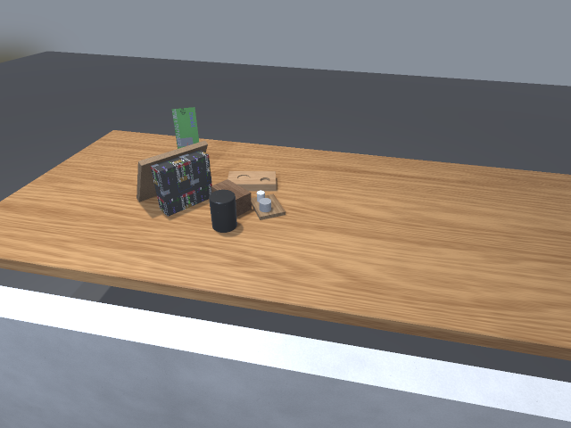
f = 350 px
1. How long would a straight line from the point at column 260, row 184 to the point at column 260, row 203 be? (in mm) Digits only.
99
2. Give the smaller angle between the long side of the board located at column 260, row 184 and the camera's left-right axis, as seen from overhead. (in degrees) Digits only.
2
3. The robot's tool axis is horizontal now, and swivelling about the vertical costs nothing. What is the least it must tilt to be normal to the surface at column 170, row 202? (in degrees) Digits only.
0
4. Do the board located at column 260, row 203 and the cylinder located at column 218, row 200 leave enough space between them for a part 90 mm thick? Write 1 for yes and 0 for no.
0
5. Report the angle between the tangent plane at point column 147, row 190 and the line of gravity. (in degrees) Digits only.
29
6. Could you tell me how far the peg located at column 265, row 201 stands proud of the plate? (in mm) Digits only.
20
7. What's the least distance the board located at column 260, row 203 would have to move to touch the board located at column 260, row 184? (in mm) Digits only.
26
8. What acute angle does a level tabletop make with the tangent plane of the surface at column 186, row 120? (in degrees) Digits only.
90
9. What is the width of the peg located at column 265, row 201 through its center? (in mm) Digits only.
26
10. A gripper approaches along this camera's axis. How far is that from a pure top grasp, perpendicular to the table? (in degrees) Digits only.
55
